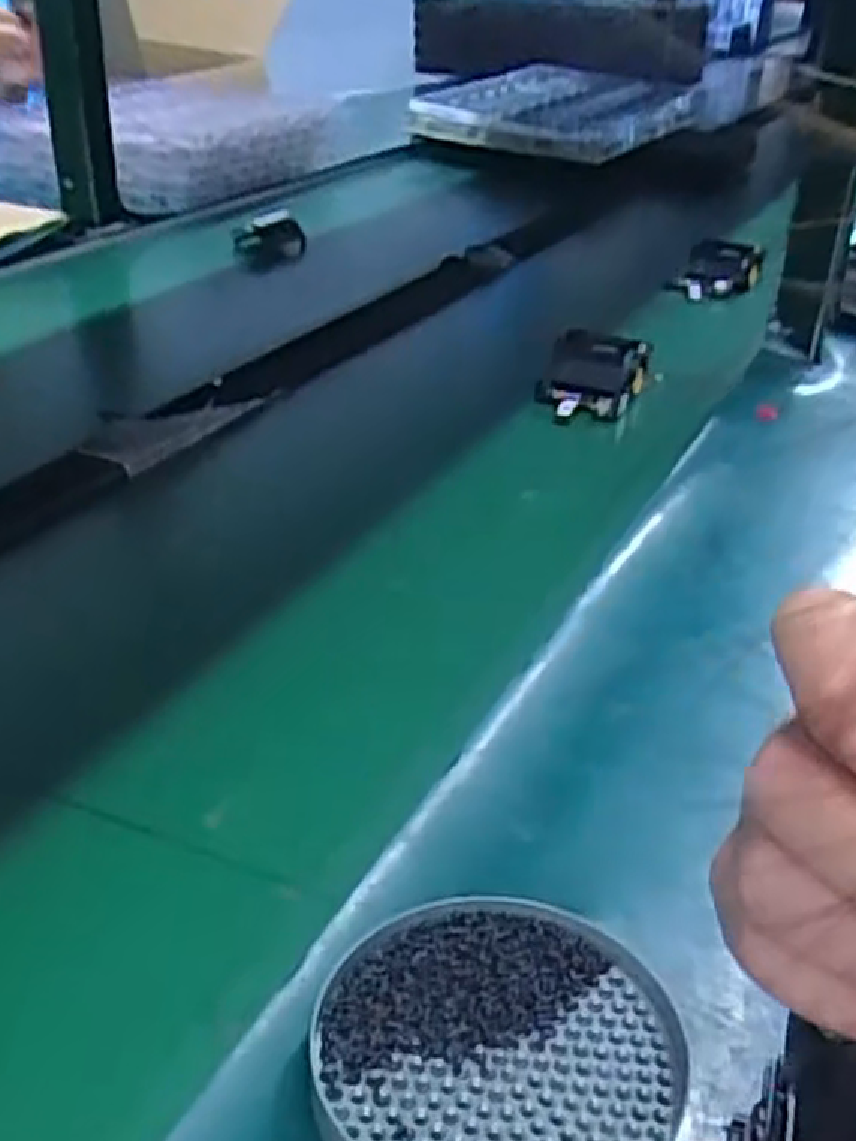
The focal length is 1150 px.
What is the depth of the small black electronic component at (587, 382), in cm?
87.1
